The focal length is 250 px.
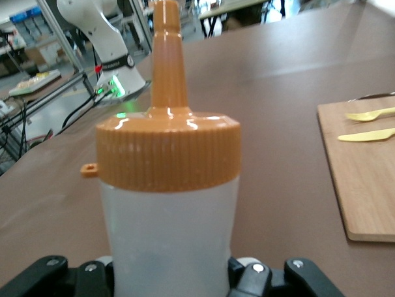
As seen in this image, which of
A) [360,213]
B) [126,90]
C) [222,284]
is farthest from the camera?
[126,90]

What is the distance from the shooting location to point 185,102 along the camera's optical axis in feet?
0.29

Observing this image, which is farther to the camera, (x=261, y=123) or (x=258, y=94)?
(x=258, y=94)

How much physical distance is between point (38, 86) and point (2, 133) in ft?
1.56

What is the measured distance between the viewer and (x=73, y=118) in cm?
99.6

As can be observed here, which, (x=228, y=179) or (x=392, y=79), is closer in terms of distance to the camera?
(x=228, y=179)

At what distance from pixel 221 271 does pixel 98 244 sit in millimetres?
381

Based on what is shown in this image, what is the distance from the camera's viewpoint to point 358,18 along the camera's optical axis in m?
1.02

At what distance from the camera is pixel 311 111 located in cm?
57.1

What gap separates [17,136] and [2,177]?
0.79 meters

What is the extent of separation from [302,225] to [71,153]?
2.171ft

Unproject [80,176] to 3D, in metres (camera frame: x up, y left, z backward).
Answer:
(-0.070, 0.290, -0.624)

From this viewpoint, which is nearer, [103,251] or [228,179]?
[228,179]

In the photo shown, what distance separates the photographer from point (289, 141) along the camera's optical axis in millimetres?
506

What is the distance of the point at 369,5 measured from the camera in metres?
1.12

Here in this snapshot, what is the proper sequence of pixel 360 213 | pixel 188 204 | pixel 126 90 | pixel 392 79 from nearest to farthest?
pixel 188 204 < pixel 360 213 < pixel 392 79 < pixel 126 90

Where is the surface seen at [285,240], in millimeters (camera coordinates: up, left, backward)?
(-124, -119, -336)

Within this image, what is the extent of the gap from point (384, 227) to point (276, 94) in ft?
1.50

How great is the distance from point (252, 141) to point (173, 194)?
1.596 feet

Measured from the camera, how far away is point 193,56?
49.81 inches

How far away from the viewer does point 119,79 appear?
0.99m

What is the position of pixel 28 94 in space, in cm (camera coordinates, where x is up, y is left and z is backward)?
(34.7, 109.8, -163.8)

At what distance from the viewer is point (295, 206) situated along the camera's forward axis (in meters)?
0.38
